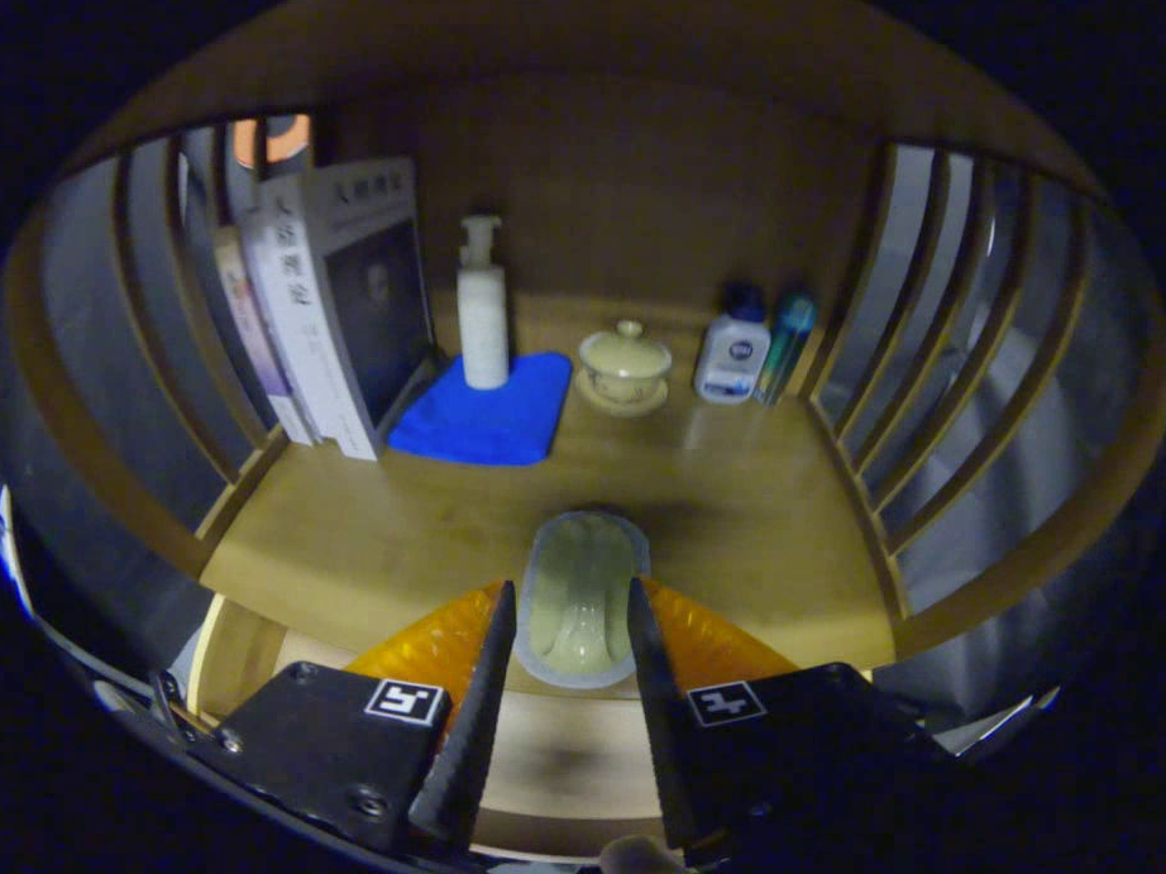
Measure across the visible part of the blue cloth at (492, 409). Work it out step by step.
Actual size ≈ 13.7 cm
Edges: (407, 409), (560, 409)
Apparent size = 560 − 407 = 153 px
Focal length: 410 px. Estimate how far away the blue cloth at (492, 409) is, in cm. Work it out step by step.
Distance = focal length × actual size ÷ apparent size = 410 × 13.7 ÷ 153 = 36.7 cm
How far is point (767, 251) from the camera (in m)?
0.315
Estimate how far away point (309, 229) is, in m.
0.178
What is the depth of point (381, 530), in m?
0.262
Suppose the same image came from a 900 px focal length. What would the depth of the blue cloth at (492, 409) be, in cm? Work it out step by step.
Distance = focal length × actual size ÷ apparent size = 900 × 13.7 ÷ 153 = 80.6 cm
